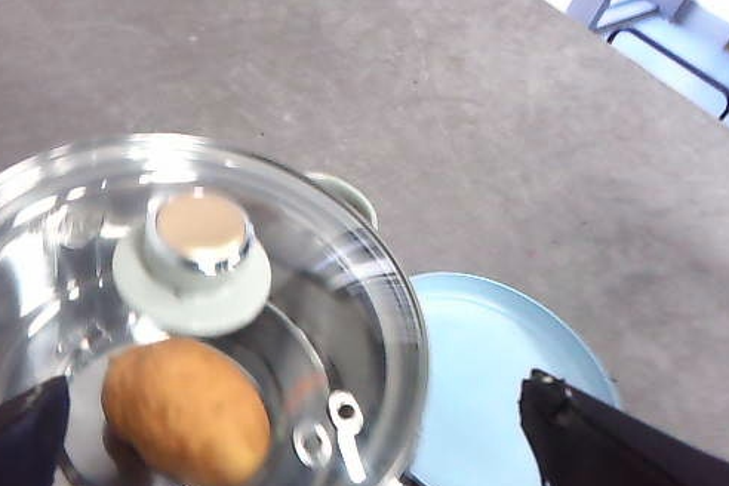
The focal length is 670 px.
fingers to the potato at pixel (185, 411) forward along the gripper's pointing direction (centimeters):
17
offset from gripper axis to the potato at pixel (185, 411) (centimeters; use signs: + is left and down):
[5, 11]
